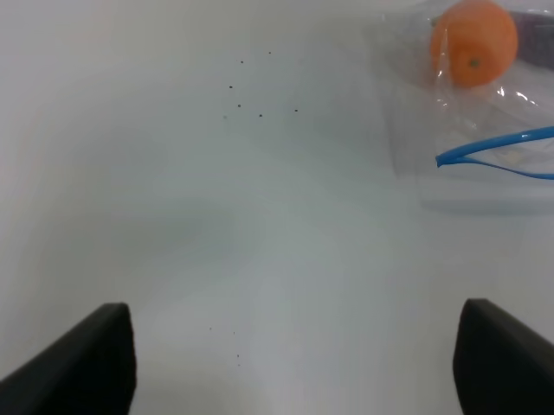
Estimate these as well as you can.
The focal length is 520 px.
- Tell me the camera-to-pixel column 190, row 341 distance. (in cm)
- Estimated at 39.0cm.
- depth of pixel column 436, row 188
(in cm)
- About 45.0cm.
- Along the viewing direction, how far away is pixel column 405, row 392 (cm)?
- Looks like 36.9cm.
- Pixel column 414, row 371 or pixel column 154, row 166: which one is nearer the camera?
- Pretty sure it's pixel column 414, row 371.
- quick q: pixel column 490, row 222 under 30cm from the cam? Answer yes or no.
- no
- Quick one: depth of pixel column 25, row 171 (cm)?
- Close to 46.5cm.
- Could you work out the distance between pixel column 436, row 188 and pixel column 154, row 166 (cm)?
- Roughly 24.5cm in a straight line.
